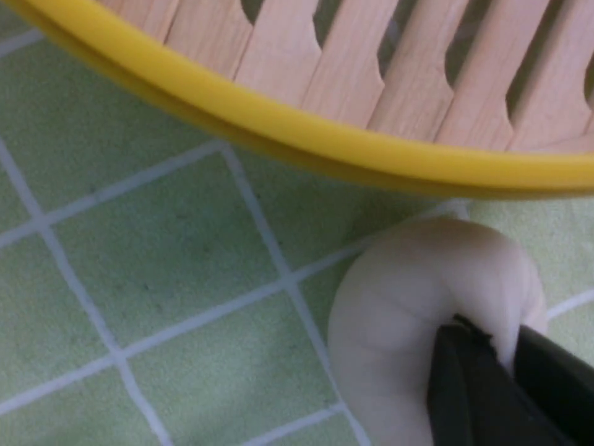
### Estimate the extra distance from the camera to point 156,394 compared with point 205,111. I need it in centimetres. Format: JSON
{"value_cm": 6.7}

### Out of point 513,206 and point 446,377, which one is the farther away? Format: JSON
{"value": "point 513,206"}

### What's the distance to point 349,34 from the camera position in centimetres? Format: JSON
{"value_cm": 10.9}

### Find the depth of point 489,261. I need it in centimetres. Format: JSON
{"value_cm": 11.5}

### I'd like the distance from the camera to point 476,127. I need it in centimetres. Format: JSON
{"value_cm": 11.4}

### Please determine how far apart point 156,394 and point 205,111 are. I need it in centimetres. Format: JSON
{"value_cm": 9.3}

### Find the real distance, not the image one, between point 446,377 and point 349,34. I need it in centimetres. Format: JSON
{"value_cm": 6.7}

